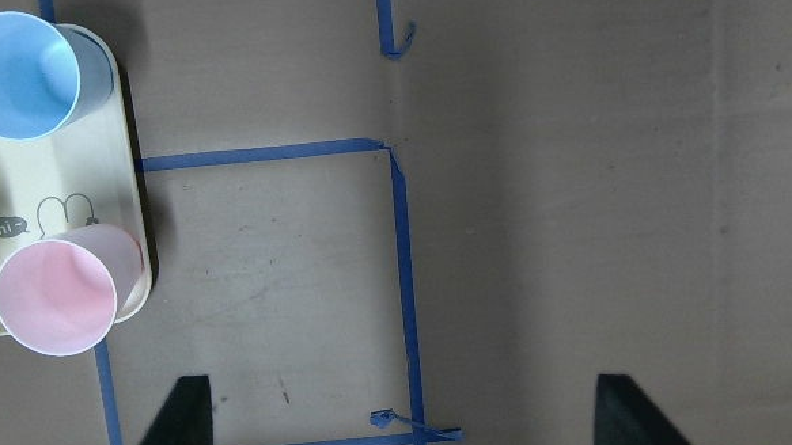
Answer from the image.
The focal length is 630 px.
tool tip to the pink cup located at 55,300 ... 14 in
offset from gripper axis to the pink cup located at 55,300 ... left 9 in and down 3 in
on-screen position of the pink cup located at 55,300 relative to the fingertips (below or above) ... above
